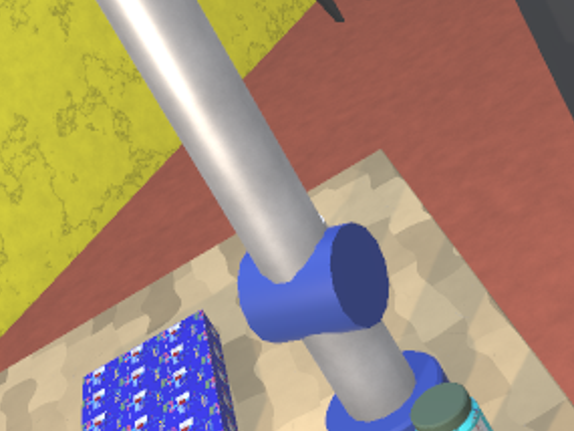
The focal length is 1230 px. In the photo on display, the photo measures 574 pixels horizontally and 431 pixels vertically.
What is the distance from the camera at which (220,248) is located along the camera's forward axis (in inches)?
75.86

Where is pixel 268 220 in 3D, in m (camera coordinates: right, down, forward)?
(-0.017, 0.005, 1.200)

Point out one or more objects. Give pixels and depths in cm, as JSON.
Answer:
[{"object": "box", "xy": [156, 425], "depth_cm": 149.5}]

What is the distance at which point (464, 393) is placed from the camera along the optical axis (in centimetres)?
114.3

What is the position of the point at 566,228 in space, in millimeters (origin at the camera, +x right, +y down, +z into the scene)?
(608, 28, 2674)

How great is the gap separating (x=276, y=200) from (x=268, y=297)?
0.356 feet

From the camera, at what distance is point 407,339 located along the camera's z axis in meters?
1.47

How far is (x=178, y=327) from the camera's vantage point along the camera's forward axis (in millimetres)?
1673

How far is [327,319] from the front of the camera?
4.018 feet

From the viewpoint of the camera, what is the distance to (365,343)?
50.03 inches

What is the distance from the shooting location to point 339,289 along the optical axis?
1.21 metres

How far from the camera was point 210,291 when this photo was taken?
71.88 inches
